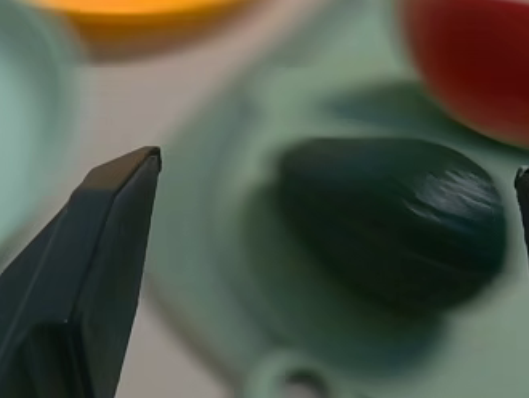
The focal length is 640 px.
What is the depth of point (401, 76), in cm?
31.7
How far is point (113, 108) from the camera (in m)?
0.30
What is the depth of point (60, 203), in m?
0.26
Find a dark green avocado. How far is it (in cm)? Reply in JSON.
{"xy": [401, 217], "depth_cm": 19.2}
